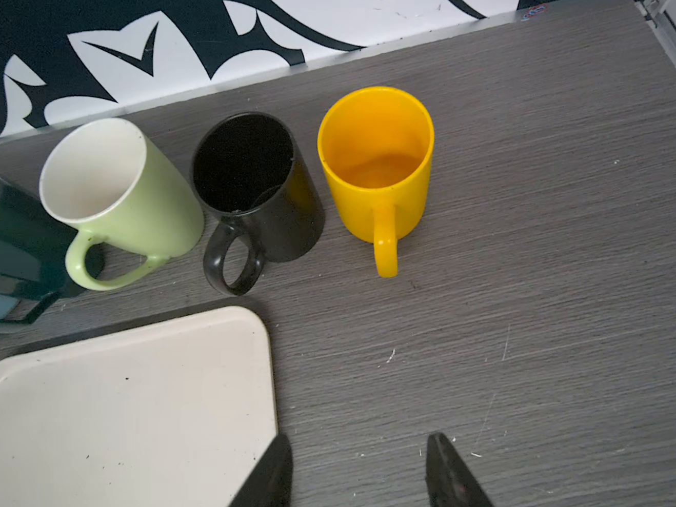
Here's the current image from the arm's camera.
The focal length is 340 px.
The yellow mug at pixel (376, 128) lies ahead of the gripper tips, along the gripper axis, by 9.1 in.
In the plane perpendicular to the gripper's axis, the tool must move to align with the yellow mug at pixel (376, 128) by 0.7 in right and 1.8 in up.
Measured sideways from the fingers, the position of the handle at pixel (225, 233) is 3.7 in left.
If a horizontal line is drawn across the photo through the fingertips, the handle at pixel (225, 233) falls above it.
